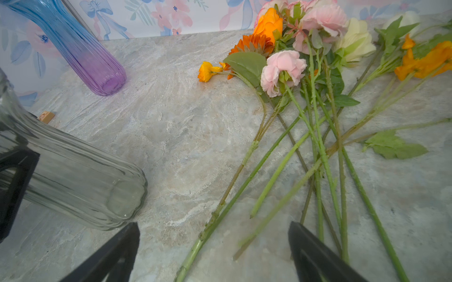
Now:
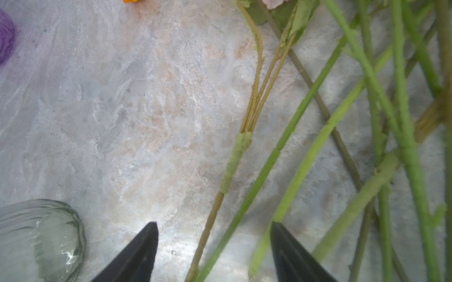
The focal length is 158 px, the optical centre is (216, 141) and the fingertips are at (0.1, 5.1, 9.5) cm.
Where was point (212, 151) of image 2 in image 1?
[235, 155]
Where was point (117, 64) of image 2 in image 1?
[187, 107]
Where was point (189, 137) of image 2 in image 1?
[223, 146]
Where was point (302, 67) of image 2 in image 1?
[284, 122]
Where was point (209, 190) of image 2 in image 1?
[231, 174]
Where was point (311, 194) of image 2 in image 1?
[285, 180]
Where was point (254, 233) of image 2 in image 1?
[254, 198]
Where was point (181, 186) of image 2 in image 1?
[215, 170]
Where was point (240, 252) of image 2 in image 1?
[245, 207]
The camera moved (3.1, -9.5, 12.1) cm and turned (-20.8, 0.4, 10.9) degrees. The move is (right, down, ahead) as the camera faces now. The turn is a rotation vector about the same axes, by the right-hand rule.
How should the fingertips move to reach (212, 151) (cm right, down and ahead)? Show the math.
Same point in image 1: (235, 155)
Lens distortion: small
Without the rotation = (235, 155) rotated by (20.8, -0.4, -10.9) degrees = (231, 93)
Shift in y = 93 - 151 = -58 px
Pixels from centre = 93 - 141 = -48 px
Depth = (focal length * move down - pixels from centre * move ahead) / shift = (158 * (-9.5) - (-48) * 12.1) / (-58) = (-1501 - (-580.8)) / (-58) = -920.2 / (-58) = 15.9 cm
Right of the camera = (x - centre x) * depth / focal length = (212 - 216) * 15.9 / 158 = -0.4 cm
Down from the camera = (y - centre y) * depth / focal length = (151 - 141) * 15.9 / 158 = 1.0 cm
Offset = (right, down, depth) - fingertips = (-0.4, 1.0, 15.9) - (0.1, 5.1, 9.5) = (-0.5, -4.1, 6.4) cm
Is that point where the fingertips would close? no
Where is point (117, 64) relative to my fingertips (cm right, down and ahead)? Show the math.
Same point in image 1: (187, 107)
Lens distortion: small
Without the rotation = (187, 107) rotated by (20.8, -0.4, -10.9) degrees = (168, 47)
Shift in x = 168 - 117 = 51 px
Pixels from centre = 168 - 216 = -48 px
Depth = (focal length * move right - pixels from centre * move ahead) / shift = (158 * 3.1 - (-48) * 12.1) / 51 = (489.8 - (-580.8)) / 51 = 1070.6 / 51 = 21.0 cm
Right of the camera ~ -13.0 cm
Down from the camera ~ -9.5 cm
Offset = (right, down, depth) - fingertips = (-13.0, -9.5, 21.0) - (0.1, 5.1, 9.5) = (-13.1, -14.6, 11.5) cm
Is that point where the fingertips would close? no
